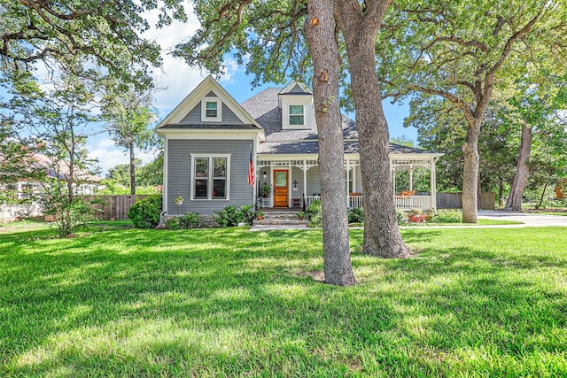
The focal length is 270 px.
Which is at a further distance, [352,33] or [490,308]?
[352,33]

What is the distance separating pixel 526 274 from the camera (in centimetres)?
397

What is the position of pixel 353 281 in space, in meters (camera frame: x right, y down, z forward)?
(0.95, 1.25, 3.69)

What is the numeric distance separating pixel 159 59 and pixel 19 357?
7.27 m

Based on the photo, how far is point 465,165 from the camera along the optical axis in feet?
38.0

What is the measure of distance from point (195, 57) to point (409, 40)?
7.37 meters

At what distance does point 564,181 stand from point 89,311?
29.8 meters

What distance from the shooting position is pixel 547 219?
14.0m

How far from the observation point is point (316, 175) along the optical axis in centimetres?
1438

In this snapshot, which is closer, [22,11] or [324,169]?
[324,169]

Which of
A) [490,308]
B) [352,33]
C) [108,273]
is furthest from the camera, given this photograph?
[352,33]

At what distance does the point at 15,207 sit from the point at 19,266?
54.5 feet

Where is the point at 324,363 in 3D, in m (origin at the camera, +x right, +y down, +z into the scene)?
(0.29, 1.21, 1.90)

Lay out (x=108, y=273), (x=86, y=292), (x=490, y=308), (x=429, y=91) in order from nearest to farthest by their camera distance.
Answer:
(x=490, y=308)
(x=86, y=292)
(x=108, y=273)
(x=429, y=91)

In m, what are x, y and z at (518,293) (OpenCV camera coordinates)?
(2.75, 1.22, 3.21)

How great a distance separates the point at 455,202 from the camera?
24.9 m

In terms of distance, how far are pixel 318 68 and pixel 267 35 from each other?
664 cm

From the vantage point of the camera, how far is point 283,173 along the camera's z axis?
574 inches

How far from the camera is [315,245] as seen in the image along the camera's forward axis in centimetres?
660

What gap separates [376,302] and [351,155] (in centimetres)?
1060

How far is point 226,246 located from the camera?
6664 mm

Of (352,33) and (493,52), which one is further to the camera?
(493,52)

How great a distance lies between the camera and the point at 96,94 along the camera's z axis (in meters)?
10.5
